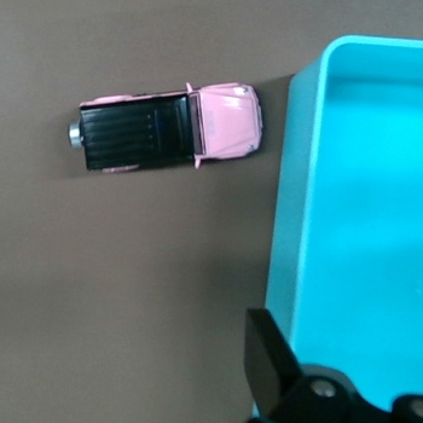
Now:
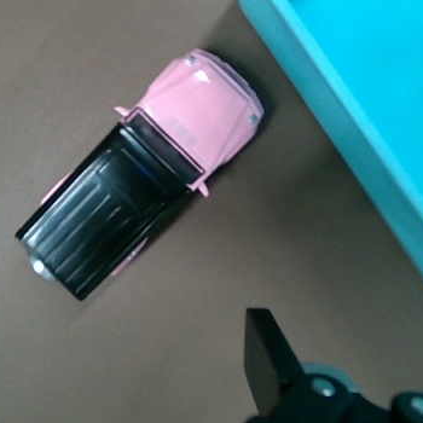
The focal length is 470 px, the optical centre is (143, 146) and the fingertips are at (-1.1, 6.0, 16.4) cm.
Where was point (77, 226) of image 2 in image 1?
[120, 129]
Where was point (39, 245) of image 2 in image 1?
[88, 123]
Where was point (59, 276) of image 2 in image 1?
[87, 147]
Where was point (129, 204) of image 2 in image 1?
[157, 139]
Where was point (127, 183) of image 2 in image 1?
[165, 127]
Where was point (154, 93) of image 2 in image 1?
[211, 91]
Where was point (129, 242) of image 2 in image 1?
[142, 158]
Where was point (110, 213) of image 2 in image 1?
[145, 135]
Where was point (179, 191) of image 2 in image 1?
[187, 153]
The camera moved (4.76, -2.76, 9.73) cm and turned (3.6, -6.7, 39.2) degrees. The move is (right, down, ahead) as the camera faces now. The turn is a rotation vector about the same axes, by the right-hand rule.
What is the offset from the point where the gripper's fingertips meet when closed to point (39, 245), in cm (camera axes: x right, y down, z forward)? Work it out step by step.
Match in image 1: (88, 123)
Lens distortion: small
Without the rotation = (88, 123) rotated by (-3.6, 6.7, -39.2) degrees = (147, 172)
Disparity in x = 147 - 39 = 108 px
Pixels from centre = 147 - 143 = 4 px
Depth = (focal length × move right - pixels from centre × move ahead) / disparity = (470 × 4.76 - 4 × 9.73) / 108 = (2237.2 - 38.92) / 108 = 2198.28 / 108 = 20.4 cm
Right of the camera = (x - centre x) × depth / focal length = (39 - 143) × 20.4 / 470 = -4.5 cm
Down from the camera = (y - centre y) × depth / focal length = (245 - 146) × 20.4 / 470 = 4.3 cm
From the fingertips = (right, down, depth) - fingertips = (-4.5, 4.3, 20.4) - (-1.1, 6.0, 16.4) = (-3.4, -1.7, 4.0) cm
Between the fingers? no
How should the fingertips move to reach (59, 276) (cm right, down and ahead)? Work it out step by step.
Match in image 1: (87, 147)
Lens distortion: small
Without the rotation = (87, 147) rotated by (-3.6, 6.7, -39.2) degrees = (161, 191)
Disparity in x = 161 - 59 = 102 px
Pixels from centre = 161 - 143 = 18 px
Depth = (focal length × move right - pixels from centre × move ahead) / disparity = (470 × 4.76 - 18 × 9.73) / 102 = (2237.2 - 175.14) / 102 = 2062.06 / 102 = 20.2 cm
Right of the camera = (x - centre x) × depth / focal length = (59 - 143) × 20.2 / 470 = -3.6 cm
Down from the camera = (y - centre y) × depth / focal length = (276 - 146) × 20.2 / 470 = 5.6 cm
From the fingertips = (right, down, depth) - fingertips = (-3.6, 5.6, 20.2) - (-1.1, 6.0, 16.4) = (-2.5, -0.4, 3.8) cm
Between the fingers? no
